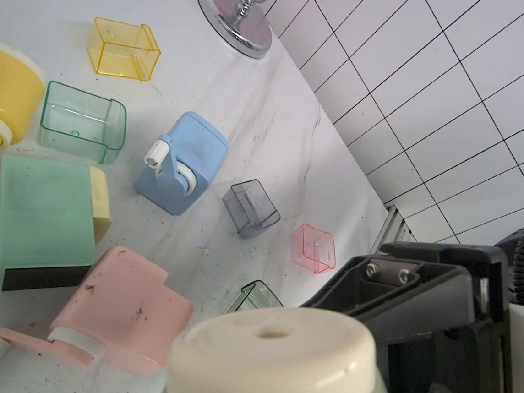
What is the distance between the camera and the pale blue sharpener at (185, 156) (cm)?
Roughly 27.4 cm.
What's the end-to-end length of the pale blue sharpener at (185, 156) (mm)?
Roughly 93 mm.
